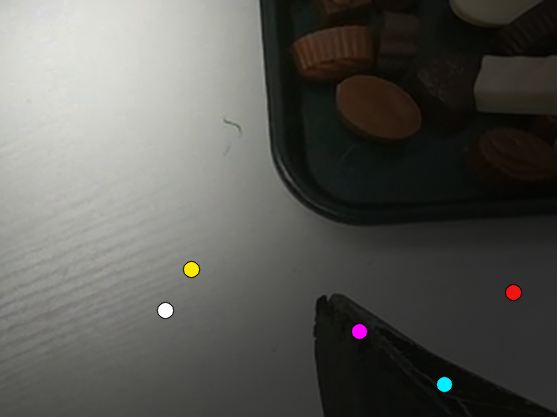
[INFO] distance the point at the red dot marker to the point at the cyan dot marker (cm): 23.7
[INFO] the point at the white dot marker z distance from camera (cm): 32.0
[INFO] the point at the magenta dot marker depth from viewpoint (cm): 12.2
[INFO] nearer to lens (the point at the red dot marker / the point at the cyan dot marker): point at the cyan dot marker
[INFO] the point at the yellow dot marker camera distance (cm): 32.6
